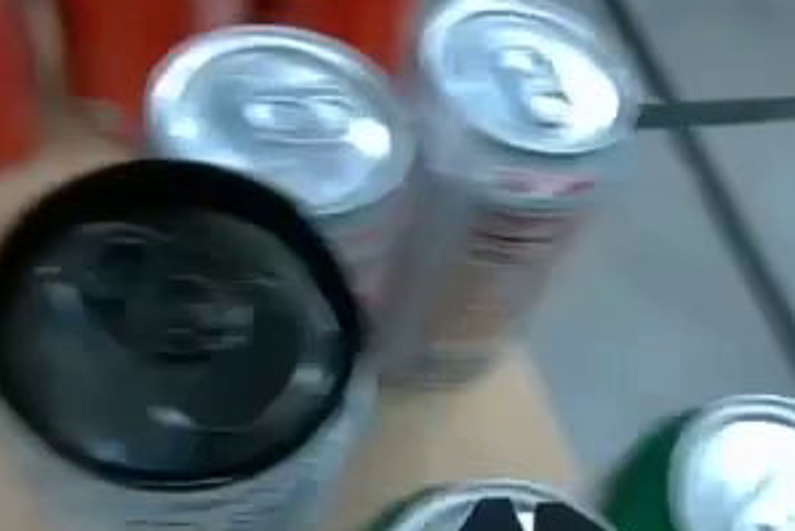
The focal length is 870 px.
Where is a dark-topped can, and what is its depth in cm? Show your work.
Position in the image: (166, 313)
Opposite edges: (30, 478), (359, 314)
Span in the image = sqrt((359 - 30)^2 + (478 - 314)^2) = 368 px
Real span: about 5.3 cm
Depth = focal length * real span / span in the image = 870 * 5.3 / 368 = 12.5 cm
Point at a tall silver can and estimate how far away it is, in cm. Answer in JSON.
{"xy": [524, 81], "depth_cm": 21.4}
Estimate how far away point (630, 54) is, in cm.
192.8
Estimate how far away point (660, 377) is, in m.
1.56
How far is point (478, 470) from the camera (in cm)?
29.7
